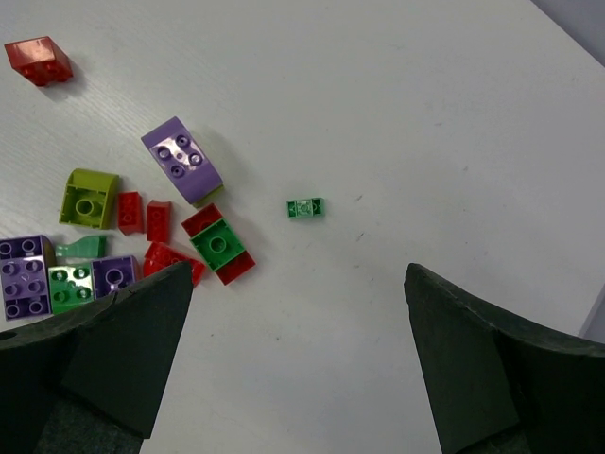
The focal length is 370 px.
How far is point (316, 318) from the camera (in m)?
0.347
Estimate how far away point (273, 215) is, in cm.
34.2
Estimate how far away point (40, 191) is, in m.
0.305
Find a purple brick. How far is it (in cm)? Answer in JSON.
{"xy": [171, 144], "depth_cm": 27.2}
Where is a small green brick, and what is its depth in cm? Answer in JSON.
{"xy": [217, 243], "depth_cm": 29.8}
